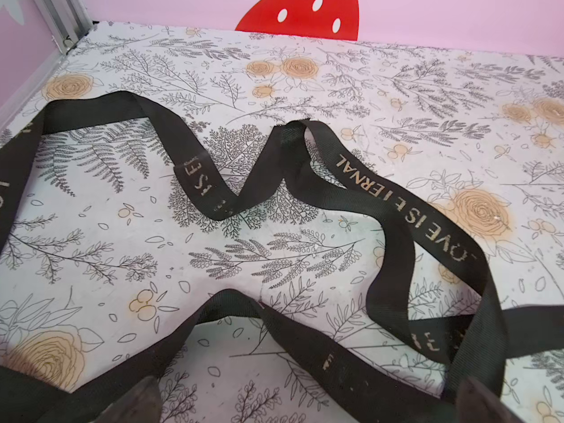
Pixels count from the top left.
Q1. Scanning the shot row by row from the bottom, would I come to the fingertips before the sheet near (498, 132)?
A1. Yes.

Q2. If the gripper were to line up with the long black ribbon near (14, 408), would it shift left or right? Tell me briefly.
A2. Left, as far as I can tell.

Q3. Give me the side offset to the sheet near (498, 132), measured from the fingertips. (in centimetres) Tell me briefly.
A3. About 17.3 centimetres right, I think.

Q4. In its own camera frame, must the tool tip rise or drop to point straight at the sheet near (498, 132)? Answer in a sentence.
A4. It has to go up to point at the sheet near (498, 132).

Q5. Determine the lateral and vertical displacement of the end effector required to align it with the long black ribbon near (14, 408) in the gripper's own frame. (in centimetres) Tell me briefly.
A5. It's 13.0 centimetres left and 4.0 centimetres down.

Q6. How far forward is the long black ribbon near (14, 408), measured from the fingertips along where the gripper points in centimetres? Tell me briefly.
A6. 2.4 centimetres forward.

